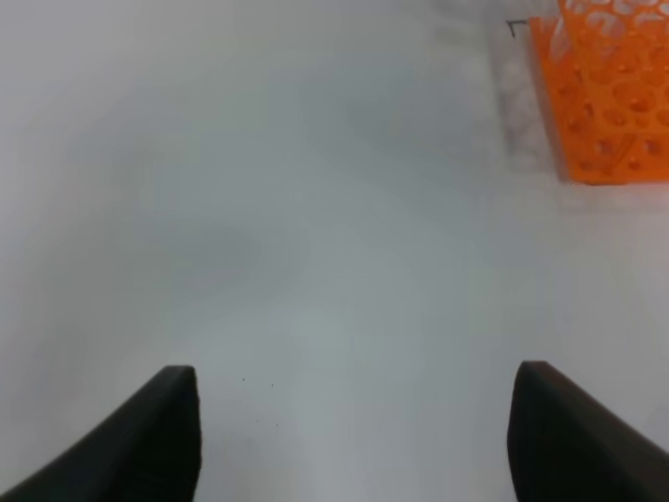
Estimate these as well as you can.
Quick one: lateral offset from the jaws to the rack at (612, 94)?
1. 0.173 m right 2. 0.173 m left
1. 0.173 m right
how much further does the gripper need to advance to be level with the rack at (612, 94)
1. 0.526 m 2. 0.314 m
2. 0.314 m
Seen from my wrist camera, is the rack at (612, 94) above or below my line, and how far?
0.010 m up.
